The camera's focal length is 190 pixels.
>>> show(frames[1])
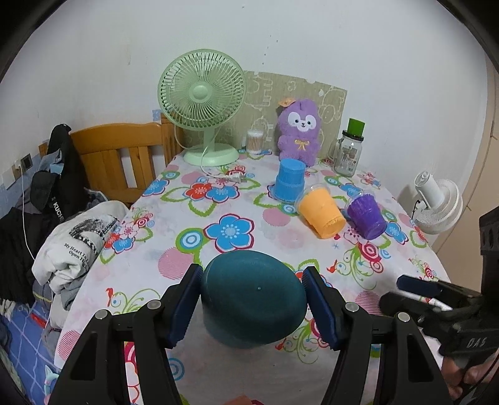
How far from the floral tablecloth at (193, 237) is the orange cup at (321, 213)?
About 216 millimeters.
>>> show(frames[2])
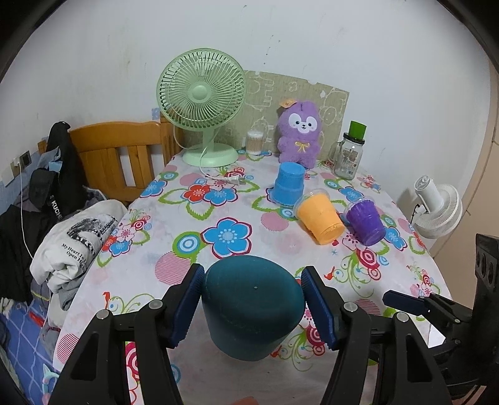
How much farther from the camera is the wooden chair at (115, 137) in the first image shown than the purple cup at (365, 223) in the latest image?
255 millimeters.
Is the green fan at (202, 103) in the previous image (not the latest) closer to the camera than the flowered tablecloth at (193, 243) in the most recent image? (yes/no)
No.
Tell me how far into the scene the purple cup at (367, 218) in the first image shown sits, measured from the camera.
About 314 millimeters.
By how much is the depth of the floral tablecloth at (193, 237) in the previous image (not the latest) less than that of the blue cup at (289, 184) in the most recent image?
61 millimeters.
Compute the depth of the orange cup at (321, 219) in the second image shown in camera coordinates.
About 302 millimeters.
